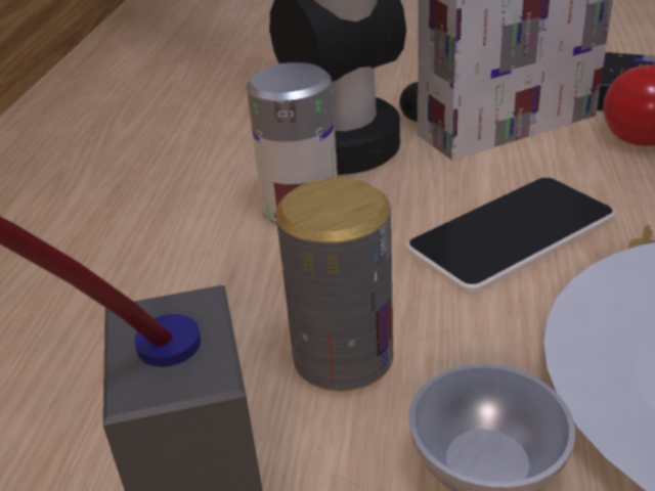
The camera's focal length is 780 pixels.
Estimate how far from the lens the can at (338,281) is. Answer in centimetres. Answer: 43.6
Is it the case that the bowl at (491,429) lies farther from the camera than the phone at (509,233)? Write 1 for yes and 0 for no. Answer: 0
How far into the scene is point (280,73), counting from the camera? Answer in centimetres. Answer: 60.7
